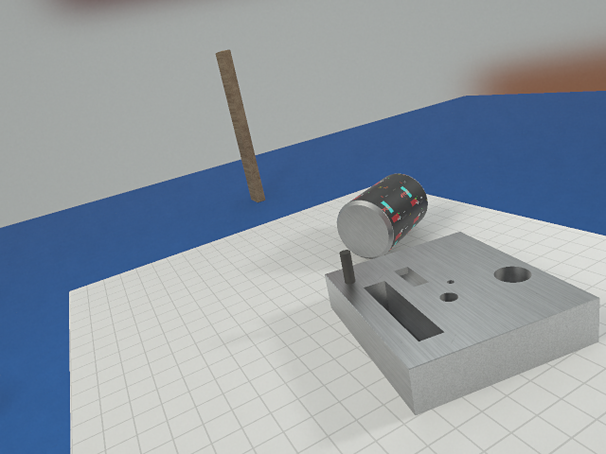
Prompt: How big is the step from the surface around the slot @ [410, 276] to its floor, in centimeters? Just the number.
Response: 0.7

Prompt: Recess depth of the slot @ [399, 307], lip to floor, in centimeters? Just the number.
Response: 3.0

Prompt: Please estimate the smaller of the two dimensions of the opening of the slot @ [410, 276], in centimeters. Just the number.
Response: 1.4

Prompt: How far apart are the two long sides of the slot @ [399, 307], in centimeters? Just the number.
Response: 2.1

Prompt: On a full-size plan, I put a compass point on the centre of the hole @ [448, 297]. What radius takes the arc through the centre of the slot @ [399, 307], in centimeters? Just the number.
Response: 4.0

